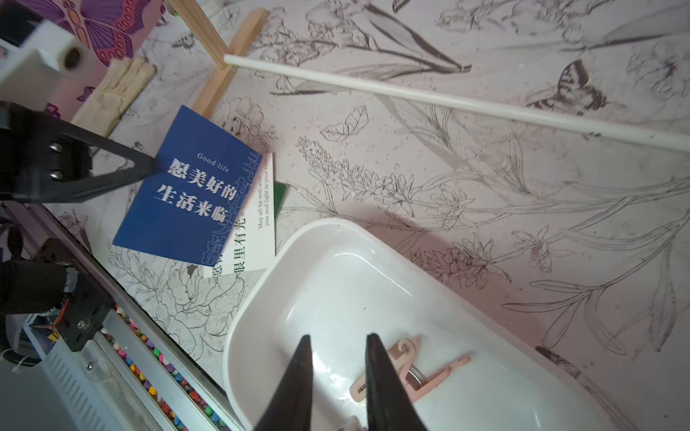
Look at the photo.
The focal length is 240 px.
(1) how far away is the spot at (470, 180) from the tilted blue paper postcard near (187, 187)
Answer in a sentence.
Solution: That's roughly 29.7 cm.
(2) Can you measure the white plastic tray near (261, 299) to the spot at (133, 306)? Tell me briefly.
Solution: 23.6 cm or so.
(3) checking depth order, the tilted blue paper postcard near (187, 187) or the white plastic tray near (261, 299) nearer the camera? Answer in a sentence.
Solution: That would be the white plastic tray.
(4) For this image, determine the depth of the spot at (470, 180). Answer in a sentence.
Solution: The depth is 25.2 cm.
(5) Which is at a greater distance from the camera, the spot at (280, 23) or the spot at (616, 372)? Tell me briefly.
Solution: The spot at (280, 23), by depth.
